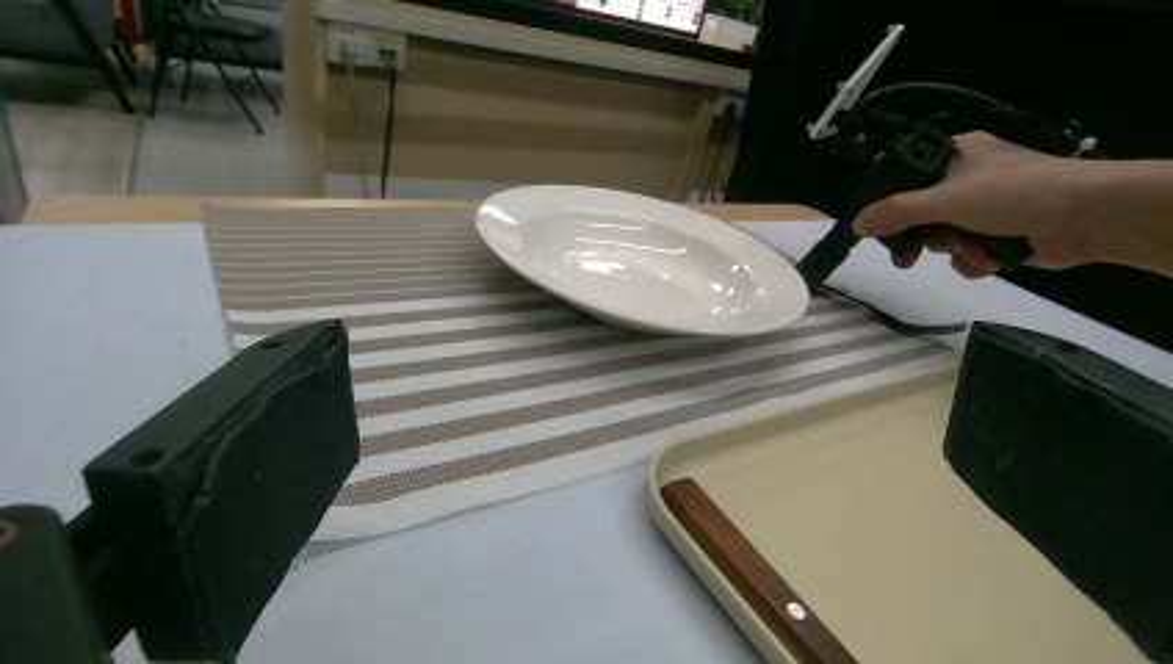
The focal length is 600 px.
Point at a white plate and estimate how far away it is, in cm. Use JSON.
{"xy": [648, 264], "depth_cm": 43.2}
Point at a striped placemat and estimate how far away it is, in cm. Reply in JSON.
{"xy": [518, 397], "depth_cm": 27.5}
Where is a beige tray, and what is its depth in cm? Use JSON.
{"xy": [917, 576], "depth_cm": 22.8}
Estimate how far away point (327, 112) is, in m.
1.42
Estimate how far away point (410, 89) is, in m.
1.48
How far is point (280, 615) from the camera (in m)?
0.17
